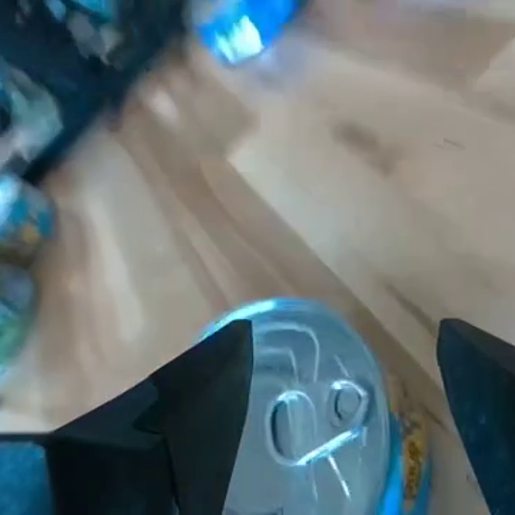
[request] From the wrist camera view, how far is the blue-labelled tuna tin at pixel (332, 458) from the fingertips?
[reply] Right now, the blue-labelled tuna tin at pixel (332, 458) is 3.8 centimetres from the gripper tips.
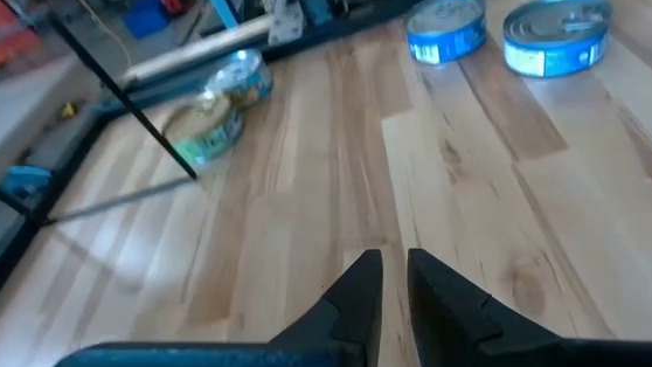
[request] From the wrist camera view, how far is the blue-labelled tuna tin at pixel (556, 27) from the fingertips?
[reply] Right now, the blue-labelled tuna tin at pixel (556, 27) is 31.1 centimetres from the gripper tips.
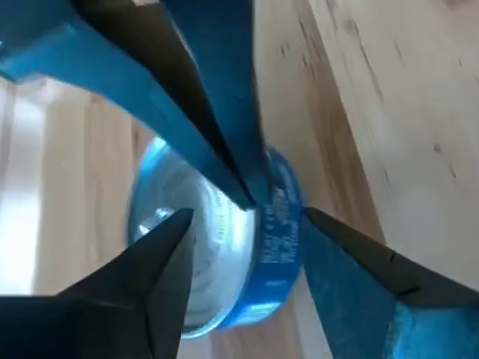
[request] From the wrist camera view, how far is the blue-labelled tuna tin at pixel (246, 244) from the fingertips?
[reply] Right now, the blue-labelled tuna tin at pixel (246, 244) is 1.5 centimetres from the gripper tips.
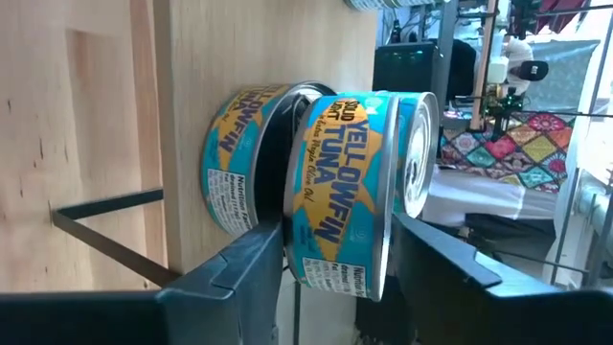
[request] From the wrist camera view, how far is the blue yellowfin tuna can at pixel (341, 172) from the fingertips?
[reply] Right now, the blue yellowfin tuna can at pixel (341, 172) is 2.1 centimetres from the gripper tips.
